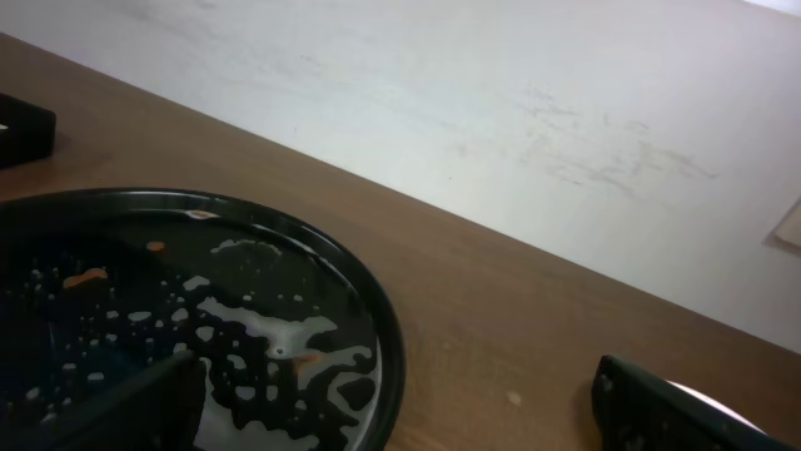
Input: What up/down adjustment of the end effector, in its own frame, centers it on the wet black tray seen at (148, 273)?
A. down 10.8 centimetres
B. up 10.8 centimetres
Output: A.
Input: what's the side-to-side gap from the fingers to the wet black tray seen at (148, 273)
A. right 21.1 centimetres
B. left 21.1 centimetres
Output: B.
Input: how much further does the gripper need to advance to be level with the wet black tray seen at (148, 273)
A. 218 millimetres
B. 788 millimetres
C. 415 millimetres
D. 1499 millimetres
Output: A.
